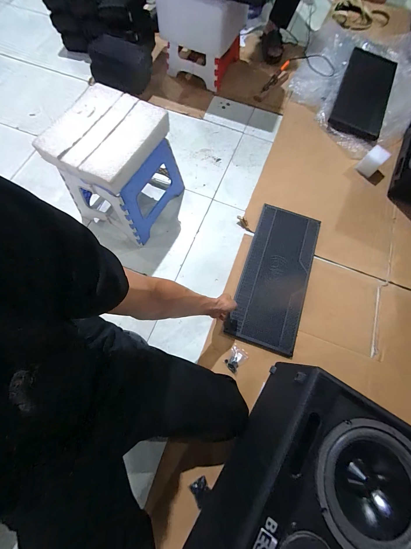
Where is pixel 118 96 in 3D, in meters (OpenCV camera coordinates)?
(-0.241, -0.492, 0.609)

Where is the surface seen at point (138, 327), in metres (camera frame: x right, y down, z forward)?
(-0.215, 0.169, 0.704)

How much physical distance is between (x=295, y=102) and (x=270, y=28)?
0.351 meters

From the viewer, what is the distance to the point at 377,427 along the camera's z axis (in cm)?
40.2

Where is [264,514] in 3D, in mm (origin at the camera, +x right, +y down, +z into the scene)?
(96, 386, 355)

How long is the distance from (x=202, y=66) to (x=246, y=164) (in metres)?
0.505

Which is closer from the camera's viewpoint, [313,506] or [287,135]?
[313,506]

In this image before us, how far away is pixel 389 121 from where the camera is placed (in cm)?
101.9

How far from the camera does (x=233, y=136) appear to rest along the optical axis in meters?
0.996

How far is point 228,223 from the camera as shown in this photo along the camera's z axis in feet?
2.836

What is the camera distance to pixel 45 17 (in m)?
1.033

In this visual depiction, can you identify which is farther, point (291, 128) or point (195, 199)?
point (291, 128)

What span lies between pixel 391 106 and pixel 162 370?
1.557 m

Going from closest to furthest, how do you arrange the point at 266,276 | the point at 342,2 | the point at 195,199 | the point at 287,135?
the point at 266,276
the point at 195,199
the point at 287,135
the point at 342,2

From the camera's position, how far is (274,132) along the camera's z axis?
1.009 meters

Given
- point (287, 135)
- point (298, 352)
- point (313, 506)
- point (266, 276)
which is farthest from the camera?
point (287, 135)

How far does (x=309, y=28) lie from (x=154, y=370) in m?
1.936

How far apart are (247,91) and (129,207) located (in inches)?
34.82

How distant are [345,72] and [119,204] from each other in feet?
4.223

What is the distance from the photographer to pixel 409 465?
1.265 feet

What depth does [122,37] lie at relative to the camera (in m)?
0.954

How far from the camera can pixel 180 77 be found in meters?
1.059

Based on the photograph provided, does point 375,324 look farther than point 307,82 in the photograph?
No
